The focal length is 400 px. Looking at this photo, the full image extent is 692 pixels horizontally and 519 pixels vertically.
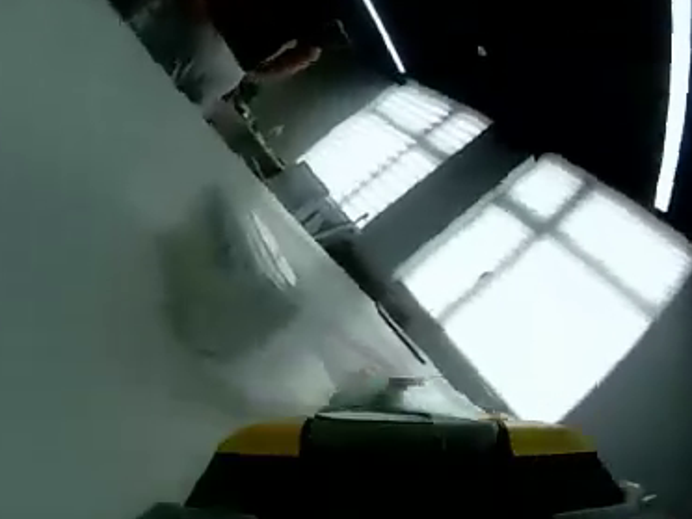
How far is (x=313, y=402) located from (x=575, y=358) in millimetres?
2192

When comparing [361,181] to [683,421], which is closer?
[683,421]

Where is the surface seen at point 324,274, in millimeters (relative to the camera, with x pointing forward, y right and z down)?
(962, -53, 36)

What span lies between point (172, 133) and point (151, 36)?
0.915m

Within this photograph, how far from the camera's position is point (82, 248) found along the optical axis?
0.179 metres

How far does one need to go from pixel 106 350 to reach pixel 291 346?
23.5 cm

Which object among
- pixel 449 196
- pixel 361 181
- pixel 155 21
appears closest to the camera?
pixel 155 21

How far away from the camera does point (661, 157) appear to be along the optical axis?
159.3 centimetres

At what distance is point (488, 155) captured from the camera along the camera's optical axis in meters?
3.101

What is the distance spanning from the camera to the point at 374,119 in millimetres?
4186

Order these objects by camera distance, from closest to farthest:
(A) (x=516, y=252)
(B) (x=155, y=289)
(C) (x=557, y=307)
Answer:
(B) (x=155, y=289) < (C) (x=557, y=307) < (A) (x=516, y=252)

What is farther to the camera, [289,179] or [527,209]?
[289,179]

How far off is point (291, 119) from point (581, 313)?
3.904 m

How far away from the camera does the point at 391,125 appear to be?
13.052 feet

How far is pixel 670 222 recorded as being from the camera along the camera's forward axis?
199.5 cm

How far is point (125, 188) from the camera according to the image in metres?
0.274

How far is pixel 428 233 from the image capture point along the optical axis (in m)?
2.961

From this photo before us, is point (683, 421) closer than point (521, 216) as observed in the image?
Yes

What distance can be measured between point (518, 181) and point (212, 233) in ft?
9.506

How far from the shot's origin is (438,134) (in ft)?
11.743

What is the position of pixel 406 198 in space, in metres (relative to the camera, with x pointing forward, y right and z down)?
(3.269, 0.506, -0.518)

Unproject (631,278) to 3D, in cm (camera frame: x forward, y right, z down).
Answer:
(199.9, 177.8, 14.4)

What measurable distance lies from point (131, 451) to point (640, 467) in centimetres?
233.9
